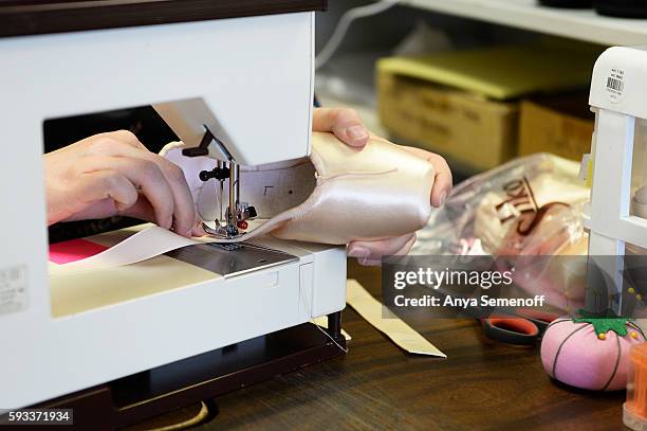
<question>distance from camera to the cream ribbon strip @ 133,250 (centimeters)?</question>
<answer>118.2</answer>
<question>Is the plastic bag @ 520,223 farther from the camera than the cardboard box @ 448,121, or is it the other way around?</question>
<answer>cardboard box</answer>
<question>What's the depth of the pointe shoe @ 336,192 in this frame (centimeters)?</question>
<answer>118.1</answer>
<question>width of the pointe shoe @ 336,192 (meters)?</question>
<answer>0.080</answer>
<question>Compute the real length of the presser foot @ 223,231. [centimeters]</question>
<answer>3.1</answer>
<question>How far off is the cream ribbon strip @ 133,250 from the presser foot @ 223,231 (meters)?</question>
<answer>0.073</answer>
